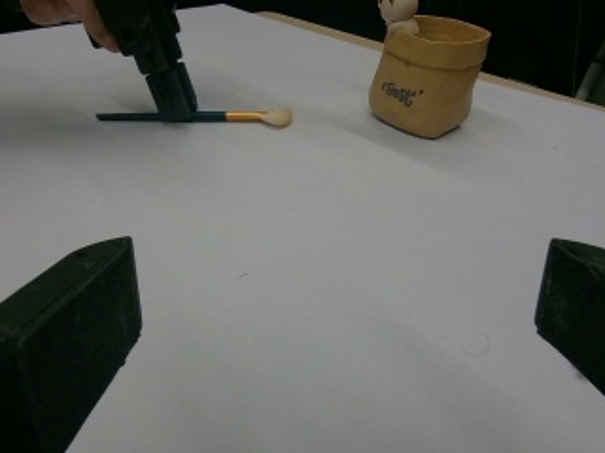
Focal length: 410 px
From where the picture was taken, the surface at (318, 195) is about 10.7 in away.
The distance of the surface at (318, 195) from the surface at (205, 216) is about 2.9 in.
Seen from the camera, the surface at (390, 112) lies at a depth of 13.5 in.
The picture puts the surface at (549, 348) at a depth of 7.3 in.
The surface at (411, 65) sits 12.2 in from the camera.
In terms of distance to the camera, between the surface at (205, 216) and the surface at (48, 308) the larger belongs to the surface at (205, 216).
